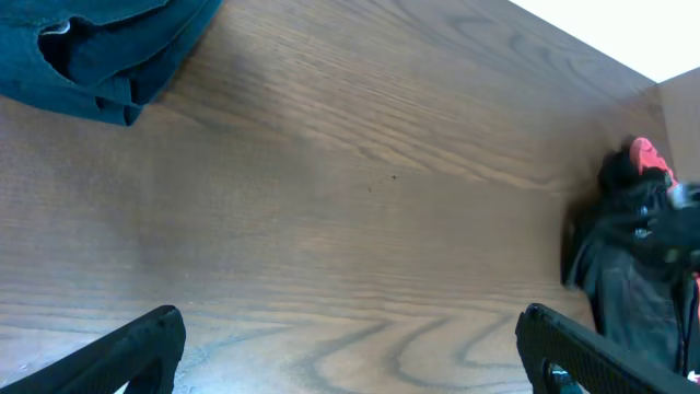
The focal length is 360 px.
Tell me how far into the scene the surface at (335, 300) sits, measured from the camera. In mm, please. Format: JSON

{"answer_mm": 357}

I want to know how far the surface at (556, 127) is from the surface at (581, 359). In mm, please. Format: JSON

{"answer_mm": 644}

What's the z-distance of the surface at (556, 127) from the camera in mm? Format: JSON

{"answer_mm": 614}

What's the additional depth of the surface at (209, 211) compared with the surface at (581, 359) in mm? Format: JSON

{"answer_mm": 246}

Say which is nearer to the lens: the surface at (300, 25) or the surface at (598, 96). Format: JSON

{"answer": "surface at (300, 25)"}

